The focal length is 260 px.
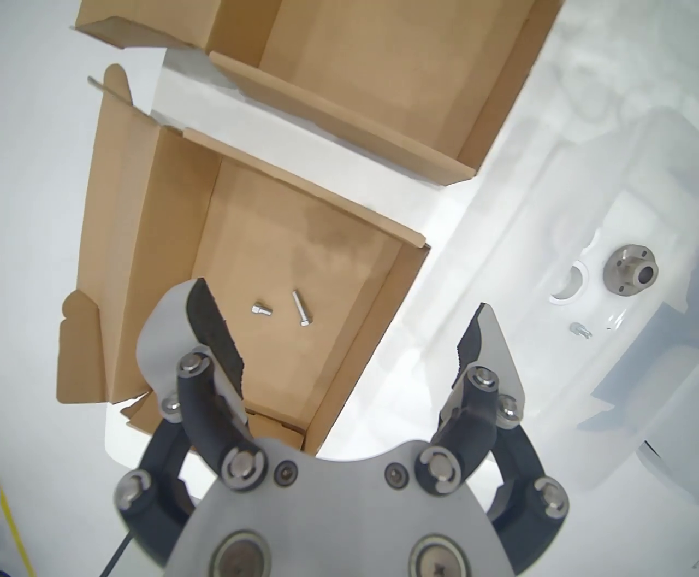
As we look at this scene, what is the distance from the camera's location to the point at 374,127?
0.592 feet

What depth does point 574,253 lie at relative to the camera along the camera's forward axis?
0.260 meters

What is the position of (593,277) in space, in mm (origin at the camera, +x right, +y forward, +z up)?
(275, 269, 16)

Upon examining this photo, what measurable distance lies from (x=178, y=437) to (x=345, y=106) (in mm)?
271

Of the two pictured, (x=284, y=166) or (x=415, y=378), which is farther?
(x=415, y=378)

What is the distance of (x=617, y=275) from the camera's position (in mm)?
258

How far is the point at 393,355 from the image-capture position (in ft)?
1.029

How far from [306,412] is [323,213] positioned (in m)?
0.253

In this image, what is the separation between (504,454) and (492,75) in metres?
0.291

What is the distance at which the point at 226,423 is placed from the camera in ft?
0.232

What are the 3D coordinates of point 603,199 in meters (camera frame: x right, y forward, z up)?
(0.264, 0.244, 0.093)

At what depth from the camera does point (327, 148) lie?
0.248 meters

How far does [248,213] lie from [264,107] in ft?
0.331

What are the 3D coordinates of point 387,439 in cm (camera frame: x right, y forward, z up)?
(6.4, 35.5, -20.3)

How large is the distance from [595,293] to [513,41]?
10.43 inches

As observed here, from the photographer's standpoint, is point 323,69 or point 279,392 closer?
point 323,69

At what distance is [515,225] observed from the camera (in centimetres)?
25.9

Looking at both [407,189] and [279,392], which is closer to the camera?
[407,189]

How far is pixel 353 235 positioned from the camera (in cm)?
26.9

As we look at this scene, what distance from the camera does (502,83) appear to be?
0.666 feet

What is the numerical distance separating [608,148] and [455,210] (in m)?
0.158
